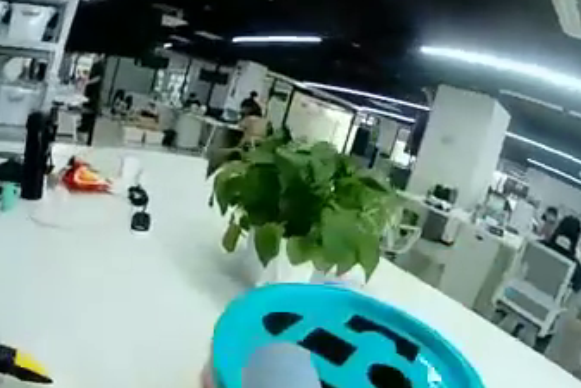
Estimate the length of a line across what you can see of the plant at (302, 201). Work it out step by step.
Physical span: about 33.2 cm
Opposite edges: (214, 191), (392, 212)
Span in pixels = sqrt((392 - 214)^2 + (212 - 191)^2) = 179 px
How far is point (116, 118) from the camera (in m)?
6.075
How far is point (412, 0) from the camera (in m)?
2.786
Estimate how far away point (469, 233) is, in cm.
297.1
